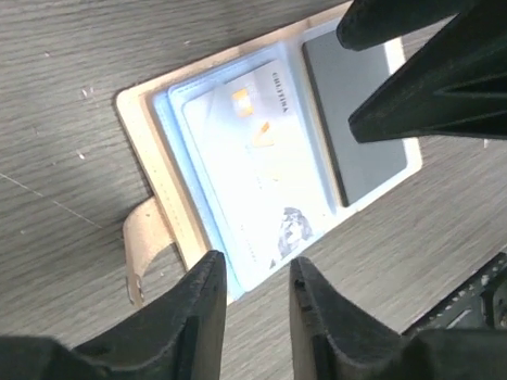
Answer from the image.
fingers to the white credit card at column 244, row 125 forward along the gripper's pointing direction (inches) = 3
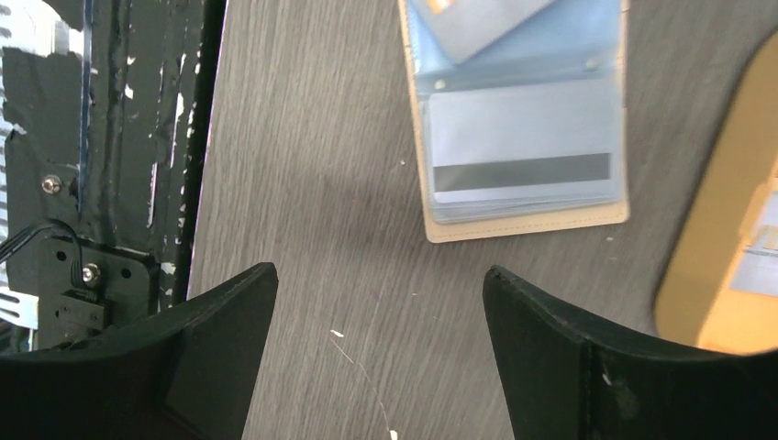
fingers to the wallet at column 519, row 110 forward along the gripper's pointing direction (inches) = 3
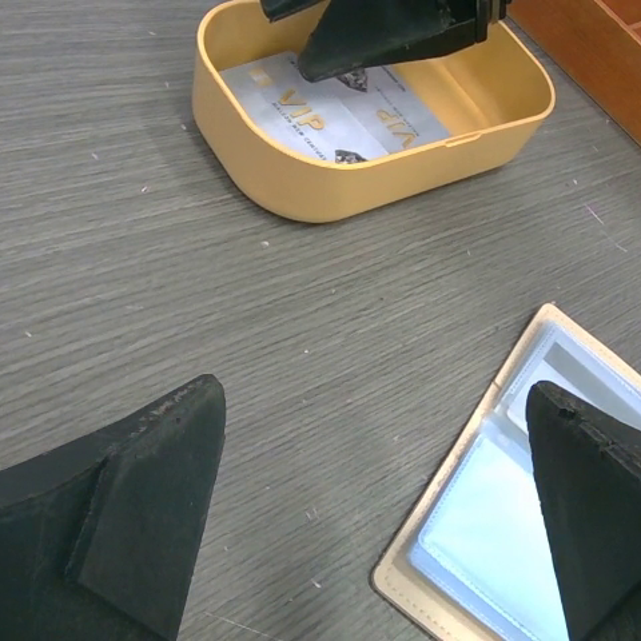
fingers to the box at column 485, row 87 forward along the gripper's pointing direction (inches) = 9
